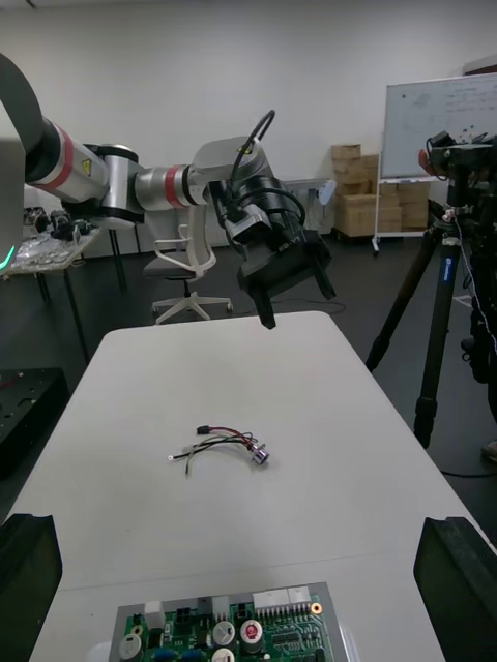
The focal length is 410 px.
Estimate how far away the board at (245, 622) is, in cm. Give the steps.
True span: about 19.1 cm
Edge pixels: (116, 622), (335, 622)
Span in the image = 335 - 116 = 219 px
Depth = focal length * true span / span in the image = 410 * 19.1 / 219 = 35.8 cm
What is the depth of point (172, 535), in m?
0.610
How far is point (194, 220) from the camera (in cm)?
286.0
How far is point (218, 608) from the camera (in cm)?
35.2
